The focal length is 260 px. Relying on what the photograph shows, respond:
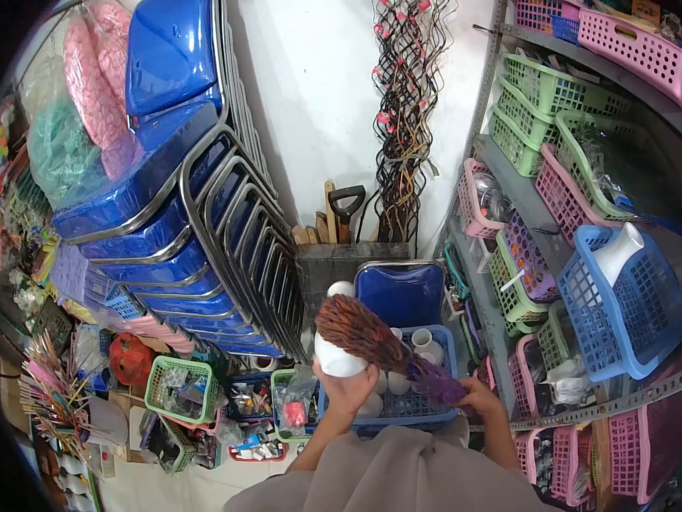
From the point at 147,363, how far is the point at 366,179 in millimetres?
1591

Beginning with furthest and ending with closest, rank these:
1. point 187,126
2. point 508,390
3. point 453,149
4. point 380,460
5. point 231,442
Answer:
1. point 231,442
2. point 453,149
3. point 508,390
4. point 187,126
5. point 380,460

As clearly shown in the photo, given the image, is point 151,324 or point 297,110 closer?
point 297,110

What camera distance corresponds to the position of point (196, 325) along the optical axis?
76.0cm

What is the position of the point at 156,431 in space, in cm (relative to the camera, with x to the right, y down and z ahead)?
(-107.8, 97.0, 93.4)

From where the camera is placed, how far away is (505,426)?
335 mm

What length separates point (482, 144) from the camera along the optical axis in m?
0.761

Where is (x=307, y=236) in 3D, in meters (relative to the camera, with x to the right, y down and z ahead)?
(-0.140, -0.079, 1.075)

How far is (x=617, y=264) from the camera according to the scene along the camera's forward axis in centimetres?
26.6

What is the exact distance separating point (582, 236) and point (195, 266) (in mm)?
735

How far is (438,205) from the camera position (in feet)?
3.791

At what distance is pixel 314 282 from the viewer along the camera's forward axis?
1086 mm

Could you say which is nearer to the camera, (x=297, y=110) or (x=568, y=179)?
(x=568, y=179)

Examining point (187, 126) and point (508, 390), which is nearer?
point (187, 126)

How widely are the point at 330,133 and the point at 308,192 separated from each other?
12.11 inches

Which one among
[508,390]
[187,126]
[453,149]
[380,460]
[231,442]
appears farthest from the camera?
[231,442]

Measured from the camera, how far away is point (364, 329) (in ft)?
1.172

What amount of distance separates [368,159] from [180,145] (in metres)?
0.723

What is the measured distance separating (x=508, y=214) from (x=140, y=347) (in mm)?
1971

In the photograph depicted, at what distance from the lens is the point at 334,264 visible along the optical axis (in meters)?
1.030

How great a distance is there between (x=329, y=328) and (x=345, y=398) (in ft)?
0.599

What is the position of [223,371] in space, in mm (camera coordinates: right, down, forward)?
(-720, 680, 1341)

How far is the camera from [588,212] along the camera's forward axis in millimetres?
367
